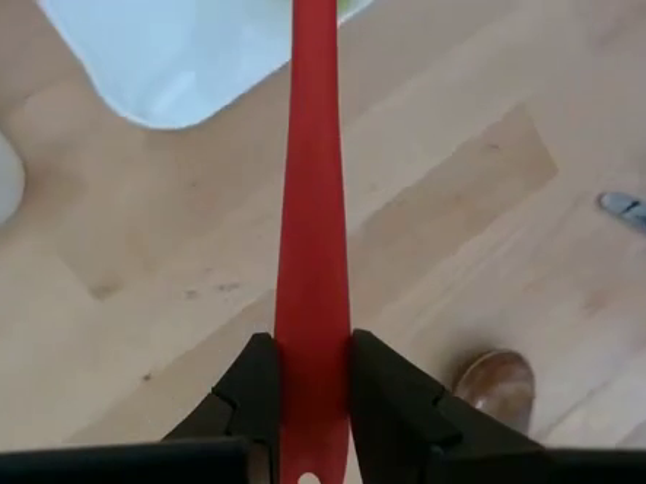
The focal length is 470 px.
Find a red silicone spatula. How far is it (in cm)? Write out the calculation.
Position in the image: (312, 296)
Endpoints: (280, 261), (346, 261)
Span in pixels = 346 - 280 = 66 px
Real span ≈ 1.4 cm
Depth = focal length × real span / span in pixels = 470 × 1.4 / 66 = 10.0 cm
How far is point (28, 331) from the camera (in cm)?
23.1
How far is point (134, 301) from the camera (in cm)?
23.8
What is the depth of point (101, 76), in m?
0.216
